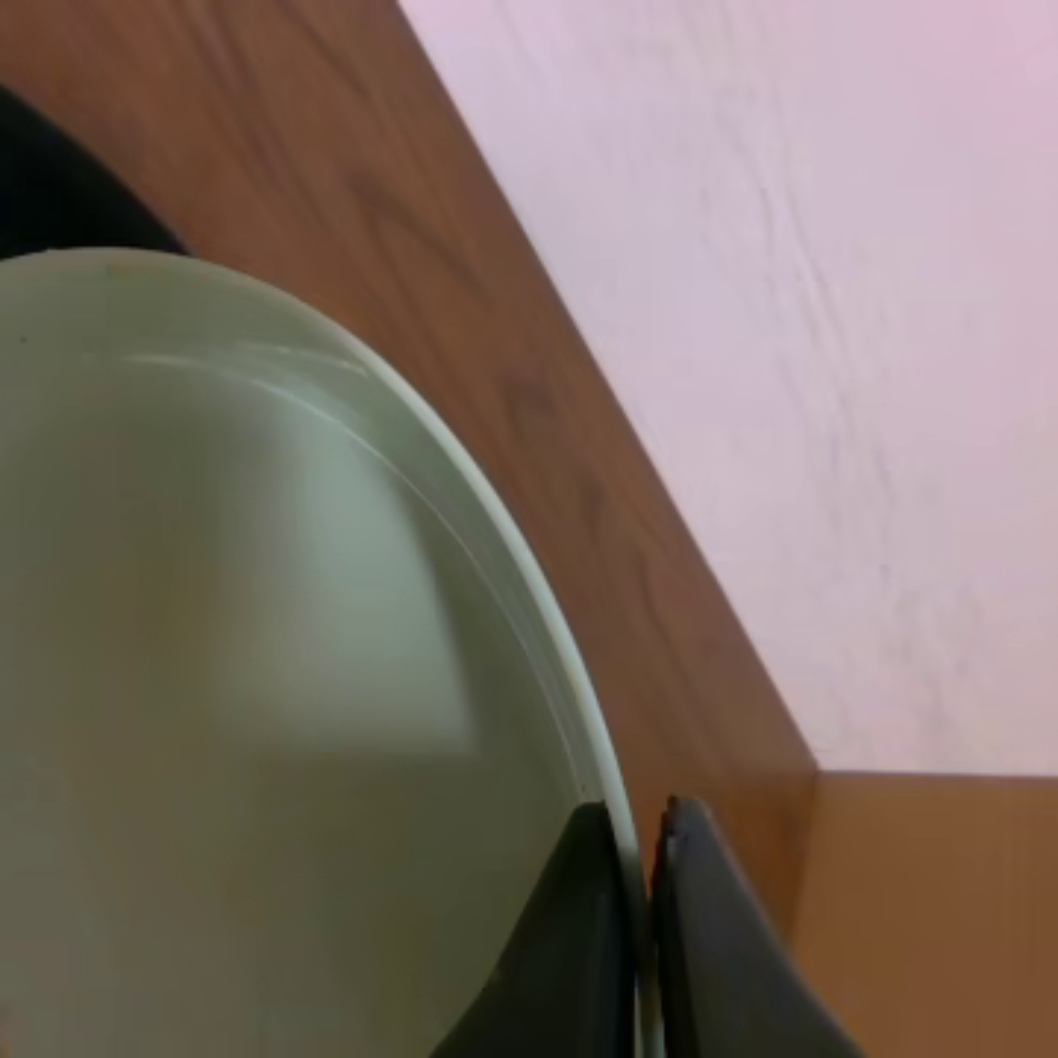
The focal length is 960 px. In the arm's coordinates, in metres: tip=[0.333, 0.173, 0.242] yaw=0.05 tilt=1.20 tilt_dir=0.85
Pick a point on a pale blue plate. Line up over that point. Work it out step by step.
Pale blue plate: pixel (124, 680)
Going straight down, the gripper lands at: (68, 851)
Error right in the image: about -0.001 m
Error up in the image: about 0.024 m
Image right, in the arm's axes = (cos(yaw), sin(yaw)) = (cos(0.05), sin(0.05)) = (0.999, 0.050)
Image up, in the arm's axes = (-sin(yaw), cos(yaw)) = (-0.050, 0.999)
Move = error right * image right + error up * image up = -0.001 * (0.999, 0.050) + 0.024 * (-0.050, 0.999) = (-0.002, 0.024) m
New position = tip + move = (0.333, 0.173) + (-0.002, 0.024) = (0.331, 0.197) m
Length of the move = sqrt((-0.002)^2 + 0.024^2) = 0.024 m
Lined up to begin with (within 0.02 m)? 0.024 >= 0.02, so no
